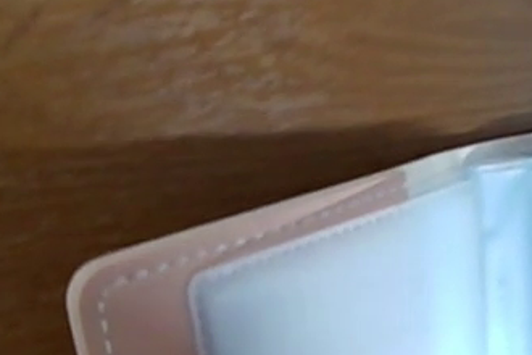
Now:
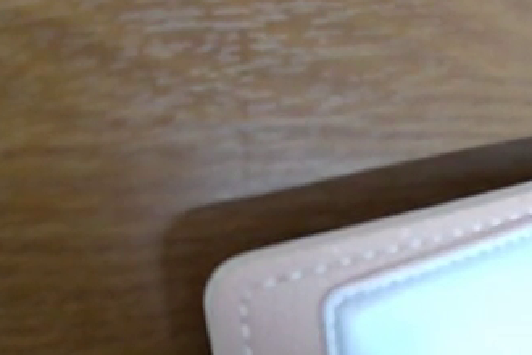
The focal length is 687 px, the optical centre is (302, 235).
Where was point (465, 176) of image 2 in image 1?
[237, 194]
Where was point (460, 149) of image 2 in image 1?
[230, 172]
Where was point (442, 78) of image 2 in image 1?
[208, 116]
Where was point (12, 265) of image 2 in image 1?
out of view
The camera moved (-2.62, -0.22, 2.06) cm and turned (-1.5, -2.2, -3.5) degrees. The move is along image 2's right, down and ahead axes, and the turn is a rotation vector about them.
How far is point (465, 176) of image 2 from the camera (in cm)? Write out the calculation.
Match in image 1: (237, 194)
Lens distortion: small
Corrected for the turn = (237, 194) rotated by (1.5, 2.2, 3.5) degrees = (267, 173)
Shift in x = 267 - 465 = -198 px
Pixels from centre = 267 - 302 = -35 px
Depth = (focal length × move right - pixels from centre × move ahead) / shift = (687 × (-2.62) - (-35) × 2.06) / (-198) = (-1799.94 - (-72.1)) / (-198) = -1727.84 / (-198) = 8.7 cm
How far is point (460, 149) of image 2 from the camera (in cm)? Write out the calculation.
Match in image 1: (230, 172)
Lens distortion: small
Corrected for the turn = (230, 172) rotated by (1.5, 2.2, 3.5) degrees = (261, 151)
Shift in x = 261 - 460 = -199 px
Pixels from centre = 261 - 302 = -41 px
Depth = (focal length × move right - pixels from centre × move ahead) / shift = (687 × (-2.62) - (-41) × 2.06) / (-199) = (-1799.94 - (-84.46)) / (-199) = -1715.48 / (-199) = 8.6 cm
